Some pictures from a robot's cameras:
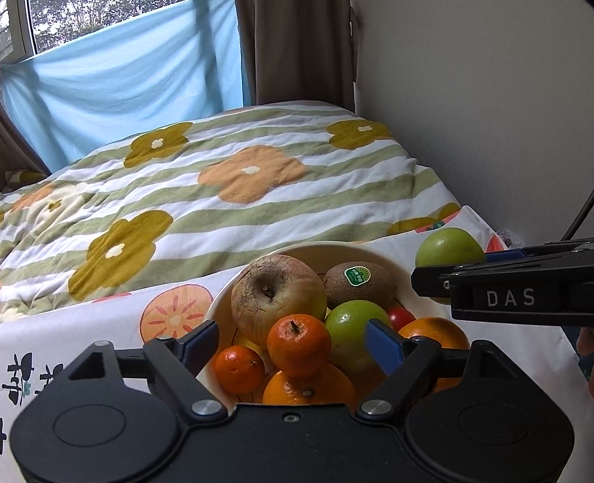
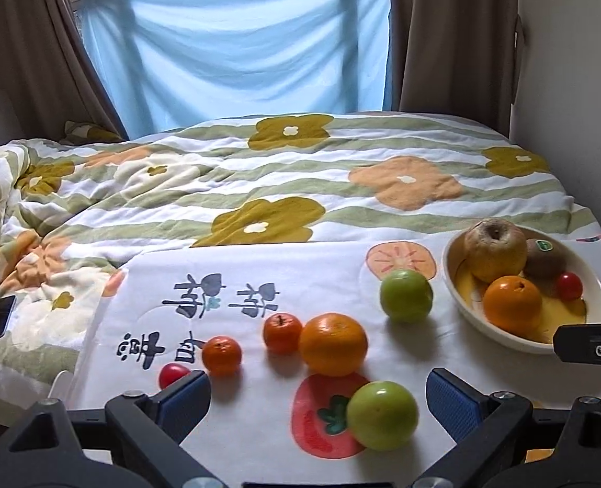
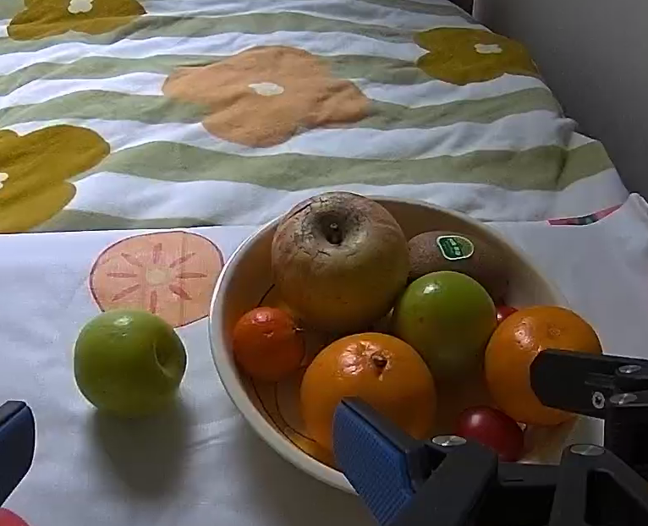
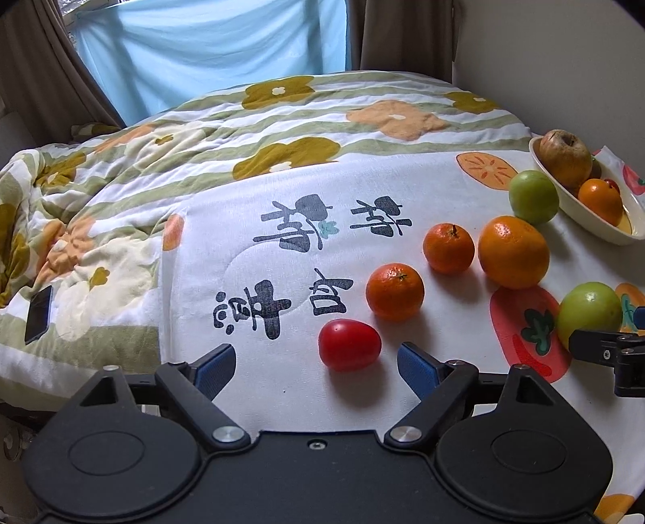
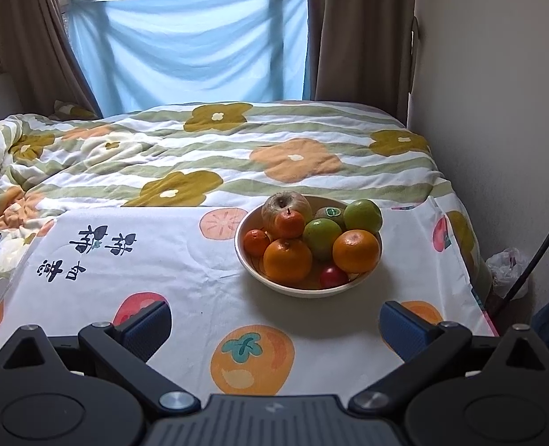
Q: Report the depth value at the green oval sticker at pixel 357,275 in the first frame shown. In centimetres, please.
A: 23.1
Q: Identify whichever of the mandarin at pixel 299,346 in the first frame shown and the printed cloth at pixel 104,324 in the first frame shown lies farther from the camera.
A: printed cloth
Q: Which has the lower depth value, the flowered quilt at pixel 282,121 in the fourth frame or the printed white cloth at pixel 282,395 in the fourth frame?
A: printed white cloth
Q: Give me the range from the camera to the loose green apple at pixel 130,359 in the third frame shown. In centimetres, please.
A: 27.3
